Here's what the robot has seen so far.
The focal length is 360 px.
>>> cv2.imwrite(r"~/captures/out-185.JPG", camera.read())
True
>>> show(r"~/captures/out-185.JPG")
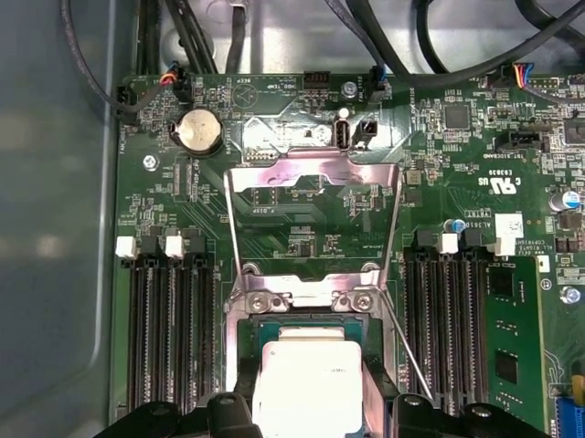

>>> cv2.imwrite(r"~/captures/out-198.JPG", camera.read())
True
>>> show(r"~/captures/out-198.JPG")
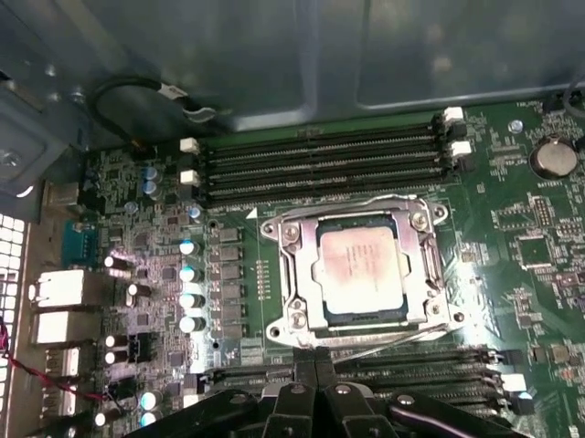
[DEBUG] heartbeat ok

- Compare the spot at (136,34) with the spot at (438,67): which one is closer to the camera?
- The spot at (136,34).
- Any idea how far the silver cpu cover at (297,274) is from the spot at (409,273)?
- 2.3 inches.
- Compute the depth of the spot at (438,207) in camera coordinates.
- 7.8 inches.
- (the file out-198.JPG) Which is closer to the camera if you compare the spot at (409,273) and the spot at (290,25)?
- The spot at (290,25).
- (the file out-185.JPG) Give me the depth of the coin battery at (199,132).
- 6.6 inches.
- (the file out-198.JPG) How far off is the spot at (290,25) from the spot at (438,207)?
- 4.7 inches.
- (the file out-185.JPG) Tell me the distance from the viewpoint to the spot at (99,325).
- 6.2 inches.
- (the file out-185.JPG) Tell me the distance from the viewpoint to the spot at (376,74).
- 6.4 inches.
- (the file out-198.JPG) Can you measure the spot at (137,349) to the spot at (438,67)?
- 8.3 inches.
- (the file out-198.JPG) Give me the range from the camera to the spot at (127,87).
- 6.9 inches.
